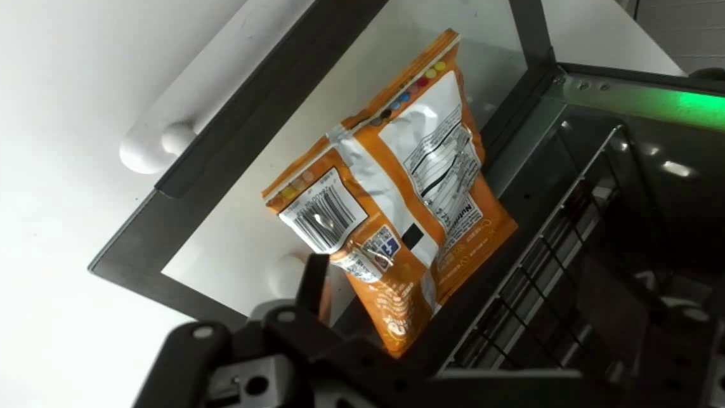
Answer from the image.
Q1. Could you work out the distance between pixel (x=112, y=188) and the white handle at (x=183, y=110)?
A1. 56mm

Q2. Could you work out the distance between the microwave door at (x=245, y=129) and pixel (x=307, y=105)?
A2. 33mm

Q3. Could you work out the distance between pixel (x=645, y=199) and pixel (x=63, y=115)?
A3. 388mm

Q4. Could you work out the distance between pixel (x=248, y=389) and pixel (x=612, y=139)?
A4. 310mm

Q5. For this image, determine the depth of pixel (x=248, y=389).
A5. 113mm

Q6. Tell which is farther away: pixel (x=307, y=105) or pixel (x=645, y=199).
A6. pixel (x=645, y=199)

Q7. quick q: the microwave door at (x=245, y=129) under 100mm from the cam?
A7. no

Q8. What's the z-distance of pixel (x=434, y=43) from the camera?
A8. 241mm

